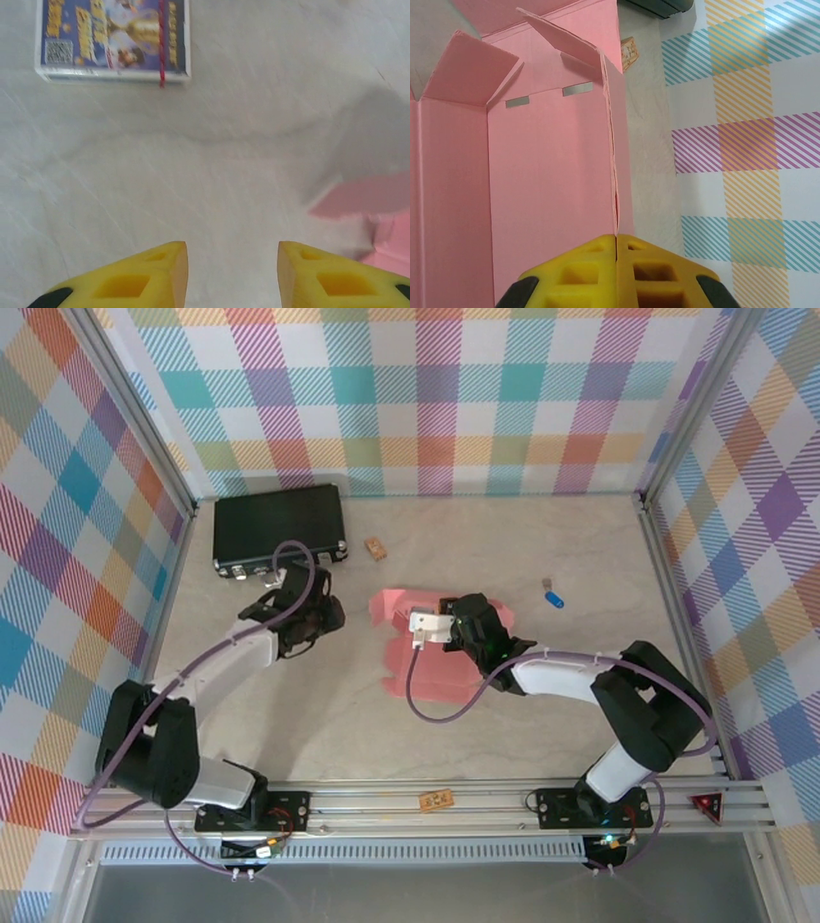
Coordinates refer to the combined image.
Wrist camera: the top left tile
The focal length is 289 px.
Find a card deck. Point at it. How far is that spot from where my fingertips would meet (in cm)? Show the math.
Where the fingertips would meet: at (232, 257), depth ~ 9.3 cm
Card deck: at (113, 31), depth ~ 17.3 cm
Ahead = object depth - fingertip depth = 17.3 - 9.3 = 8.0 cm
Right of the fingertips ~ -7.1 cm
Down from the fingertips ~ -10.6 cm
Distance = sqrt(ahead**2 + right**2 + down**2) = sqrt(8.0**2 + (-7.1)**2 + (-10.6)**2) = 15.1 cm
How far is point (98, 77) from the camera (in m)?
0.170
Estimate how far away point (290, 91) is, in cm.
22.2
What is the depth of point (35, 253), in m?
0.163
